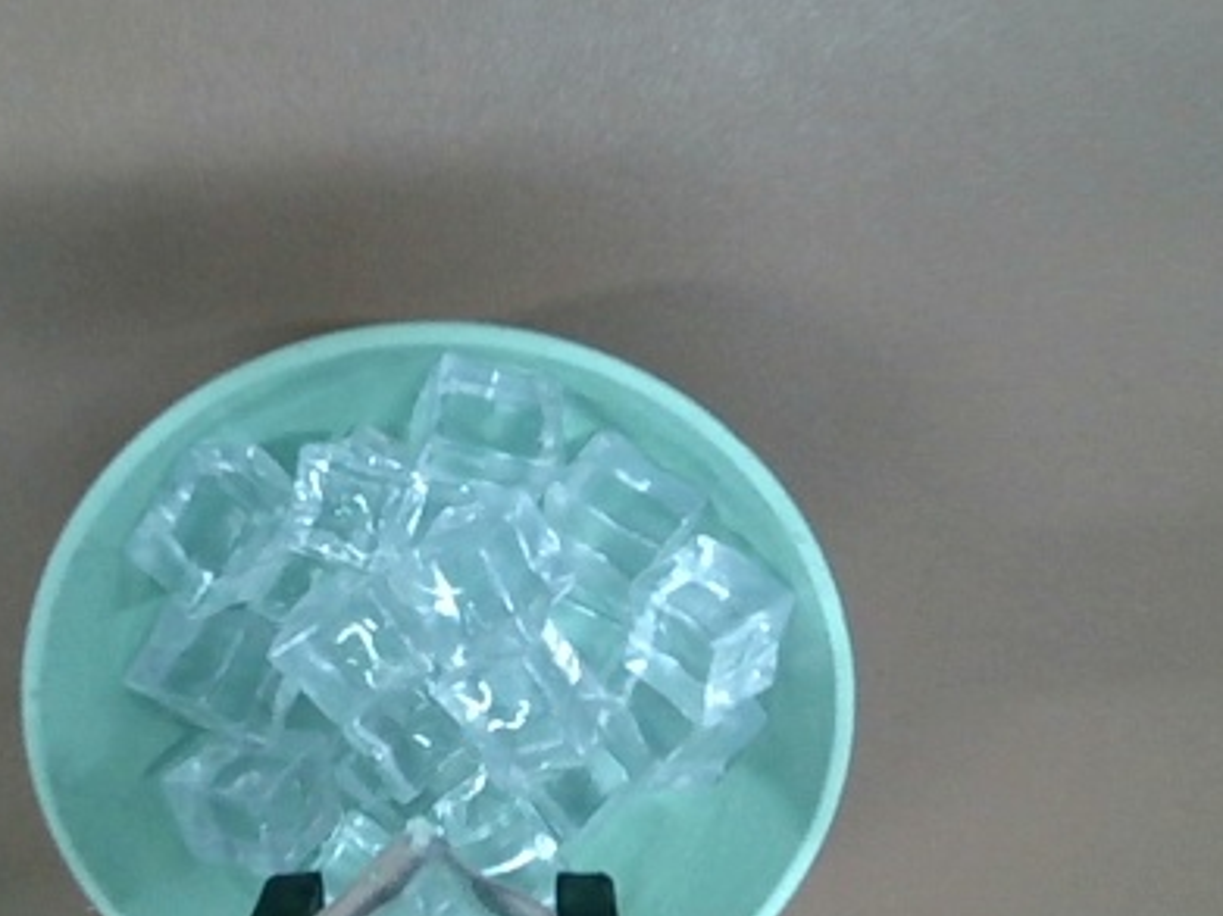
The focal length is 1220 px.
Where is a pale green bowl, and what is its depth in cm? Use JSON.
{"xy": [708, 867], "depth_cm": 21.1}
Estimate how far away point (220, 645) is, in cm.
21.2
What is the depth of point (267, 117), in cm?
21.4
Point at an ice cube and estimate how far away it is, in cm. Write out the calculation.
Position in the image: (220, 501)
Edge pixels: (163, 489), (262, 550)
Apparent span = sqrt((262 - 163)**2 + (550 - 489)**2) = 116 px
True span ~ 1.9 cm
Depth = focal length * true span / apparent span = 1220 * 1.9 / 116 = 20.0 cm
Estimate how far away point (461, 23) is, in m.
0.210
